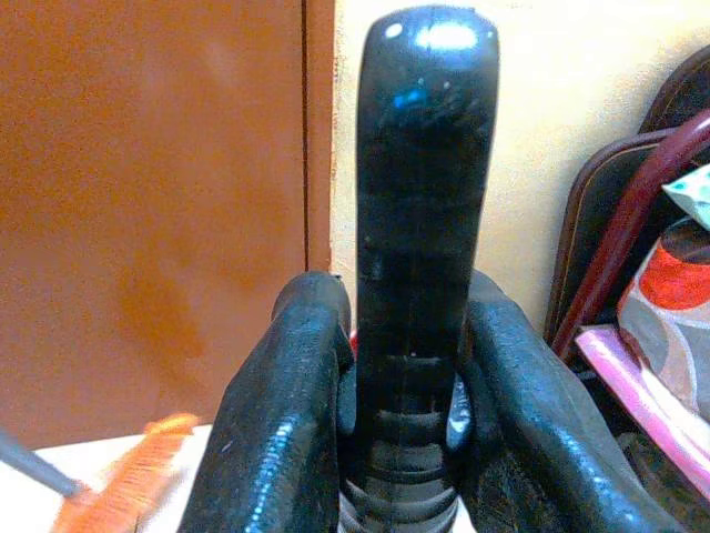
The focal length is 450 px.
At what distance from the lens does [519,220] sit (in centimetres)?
79.6

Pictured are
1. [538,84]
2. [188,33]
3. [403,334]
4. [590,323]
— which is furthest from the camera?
[590,323]

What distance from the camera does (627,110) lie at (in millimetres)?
710

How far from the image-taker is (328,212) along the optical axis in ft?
2.353

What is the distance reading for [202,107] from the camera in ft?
1.939

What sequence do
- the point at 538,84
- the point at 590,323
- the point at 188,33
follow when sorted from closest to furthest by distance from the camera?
the point at 188,33
the point at 538,84
the point at 590,323

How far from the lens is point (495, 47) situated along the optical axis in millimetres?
55

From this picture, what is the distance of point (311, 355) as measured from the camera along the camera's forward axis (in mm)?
65

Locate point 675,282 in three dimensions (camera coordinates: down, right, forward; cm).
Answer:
(3.3, 46.2, 64.4)

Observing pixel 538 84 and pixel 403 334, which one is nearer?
pixel 403 334

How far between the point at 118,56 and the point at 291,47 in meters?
0.208

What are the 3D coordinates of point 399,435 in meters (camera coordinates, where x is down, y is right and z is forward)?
(0.026, 0.007, 0.066)

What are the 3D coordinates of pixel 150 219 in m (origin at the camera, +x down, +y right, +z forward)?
(-0.060, -0.308, 0.671)

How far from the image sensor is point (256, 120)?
61.6cm

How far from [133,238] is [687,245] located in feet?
2.663

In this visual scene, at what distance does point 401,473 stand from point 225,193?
64.9 centimetres

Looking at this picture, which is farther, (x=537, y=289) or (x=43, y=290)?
(x=537, y=289)

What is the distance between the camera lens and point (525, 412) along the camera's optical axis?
5.8cm

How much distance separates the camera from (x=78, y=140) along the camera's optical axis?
584 millimetres

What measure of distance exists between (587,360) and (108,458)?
92.9 cm

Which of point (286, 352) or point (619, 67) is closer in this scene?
point (286, 352)

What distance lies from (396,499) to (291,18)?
1.941 feet

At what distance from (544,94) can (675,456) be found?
21.76 inches
